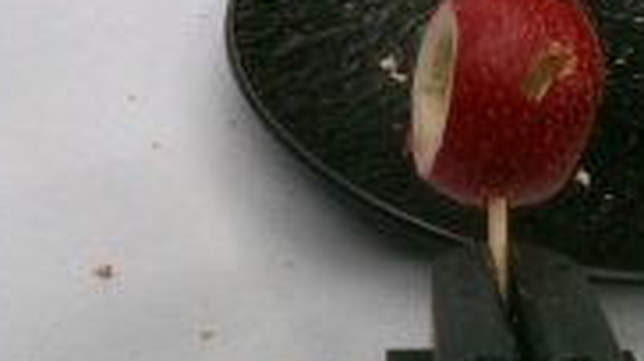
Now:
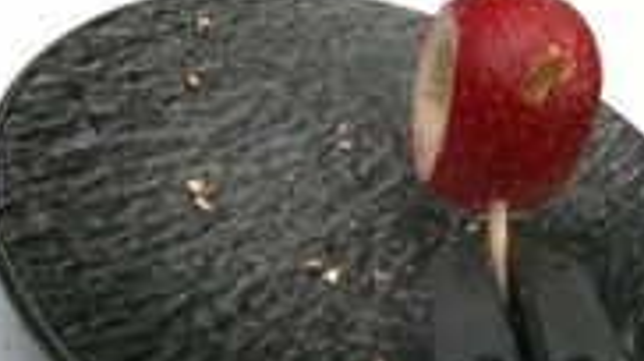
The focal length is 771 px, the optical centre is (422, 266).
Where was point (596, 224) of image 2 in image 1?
out of view
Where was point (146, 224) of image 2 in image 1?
[362, 98]
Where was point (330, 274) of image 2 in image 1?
hidden
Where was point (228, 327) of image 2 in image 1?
hidden
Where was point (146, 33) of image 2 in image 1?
out of view
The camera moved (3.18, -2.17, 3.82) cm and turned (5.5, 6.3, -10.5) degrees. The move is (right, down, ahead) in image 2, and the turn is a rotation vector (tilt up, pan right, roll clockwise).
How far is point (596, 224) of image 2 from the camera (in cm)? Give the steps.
Match in image 1: out of view, so can't triangulate
Depth by eye ≈ 24.4 cm
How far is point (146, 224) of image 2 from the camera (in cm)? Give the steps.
Match in image 1: (362, 98)
Lens distortion: small
With the camera's turn undone = (362, 98) rotated by (-5.5, -6.3, 10.5) degrees = (303, 156)
Disparity in x = 303 − 146 = 157 px
Pixels from centre = 303 − 422 = -119 px
Depth = (focal length × move right − pixels from centre × move ahead) ÷ disparity = (771 × 3.18 − (-119) × 3.82) ÷ 157 = (2451.78 − (-454.58)) ÷ 157 = 2906.36 ÷ 157 = 18.5 cm
